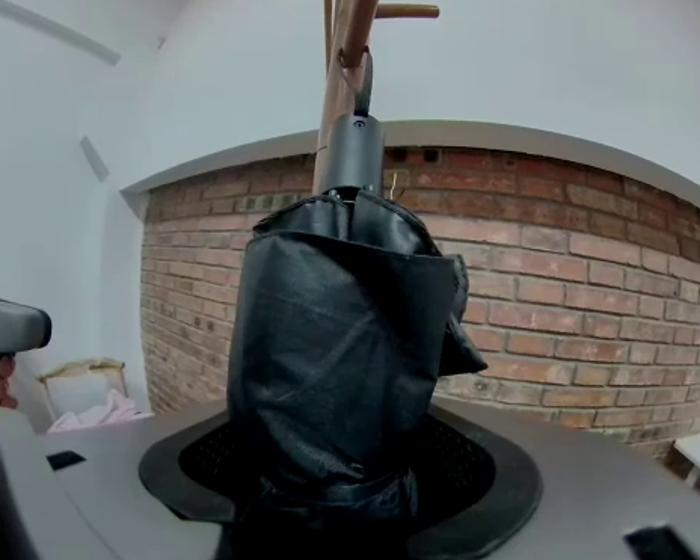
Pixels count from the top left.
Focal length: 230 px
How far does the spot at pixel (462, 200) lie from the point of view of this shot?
0.468 m
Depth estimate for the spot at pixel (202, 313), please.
0.715 m
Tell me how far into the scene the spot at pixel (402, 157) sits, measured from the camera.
0.507 m
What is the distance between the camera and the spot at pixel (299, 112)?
0.427 m
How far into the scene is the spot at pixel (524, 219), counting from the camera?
0.425 m
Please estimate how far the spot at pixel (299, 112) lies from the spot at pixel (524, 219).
0.545 m
